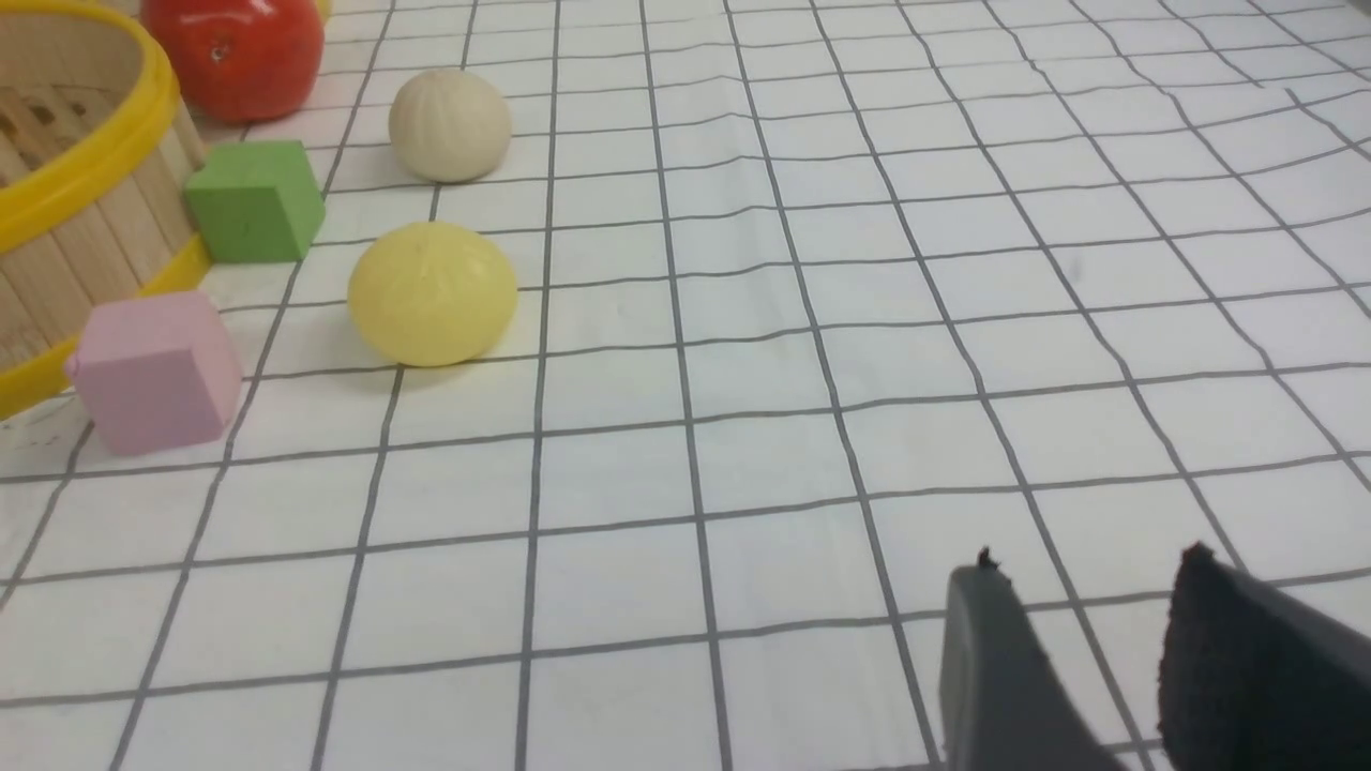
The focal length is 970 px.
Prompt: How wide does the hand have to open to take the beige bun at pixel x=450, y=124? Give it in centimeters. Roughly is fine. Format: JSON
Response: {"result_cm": 5}

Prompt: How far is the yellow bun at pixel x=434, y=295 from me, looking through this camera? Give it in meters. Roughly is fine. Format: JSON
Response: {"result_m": 0.32}

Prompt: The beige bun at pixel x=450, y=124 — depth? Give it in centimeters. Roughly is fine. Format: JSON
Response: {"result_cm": 41}

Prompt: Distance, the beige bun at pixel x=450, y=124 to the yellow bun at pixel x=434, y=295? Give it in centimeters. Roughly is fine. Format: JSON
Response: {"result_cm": 13}

